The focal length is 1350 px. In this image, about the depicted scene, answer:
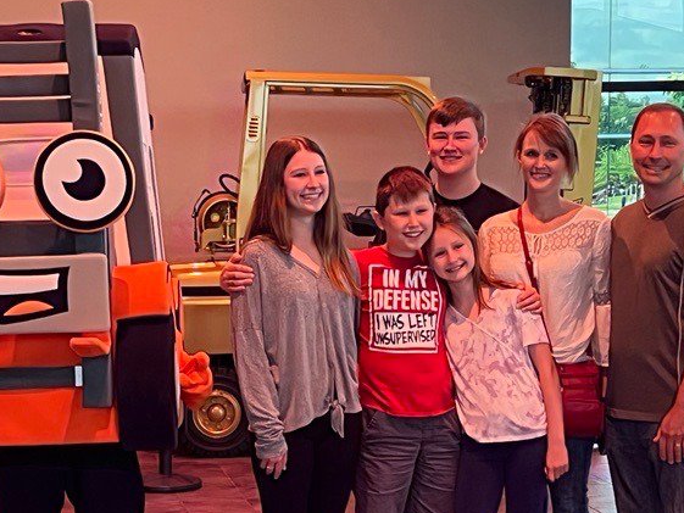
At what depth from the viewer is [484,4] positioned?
791 centimetres

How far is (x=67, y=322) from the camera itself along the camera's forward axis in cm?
283

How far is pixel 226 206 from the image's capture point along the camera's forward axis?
6.89 metres

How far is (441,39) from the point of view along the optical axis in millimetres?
7854

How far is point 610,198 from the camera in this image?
8614 mm

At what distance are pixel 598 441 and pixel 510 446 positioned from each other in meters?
0.33

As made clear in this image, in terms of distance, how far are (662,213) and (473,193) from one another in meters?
0.51

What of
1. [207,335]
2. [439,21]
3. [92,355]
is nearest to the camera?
[92,355]

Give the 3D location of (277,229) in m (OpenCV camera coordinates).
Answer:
(-0.15, -0.06, 3.18)

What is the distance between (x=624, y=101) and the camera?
27.9 feet

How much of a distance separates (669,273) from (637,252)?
0.10 m

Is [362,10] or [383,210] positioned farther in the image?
[362,10]

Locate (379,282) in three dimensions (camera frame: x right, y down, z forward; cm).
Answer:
(9, 6, 333)

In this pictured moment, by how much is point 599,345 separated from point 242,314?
93 cm

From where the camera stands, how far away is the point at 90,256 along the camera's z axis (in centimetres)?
284

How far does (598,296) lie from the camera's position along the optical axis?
11.2 feet

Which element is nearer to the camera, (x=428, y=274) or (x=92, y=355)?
(x=92, y=355)

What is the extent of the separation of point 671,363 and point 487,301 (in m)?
0.47

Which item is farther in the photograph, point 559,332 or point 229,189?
point 229,189

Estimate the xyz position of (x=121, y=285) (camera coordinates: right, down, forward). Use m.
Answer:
(-0.48, 0.06, 2.94)

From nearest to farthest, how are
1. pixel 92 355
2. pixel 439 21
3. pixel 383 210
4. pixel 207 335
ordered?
pixel 92 355, pixel 383 210, pixel 207 335, pixel 439 21

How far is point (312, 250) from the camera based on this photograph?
10.6 ft

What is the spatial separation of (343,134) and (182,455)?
82.8 inches
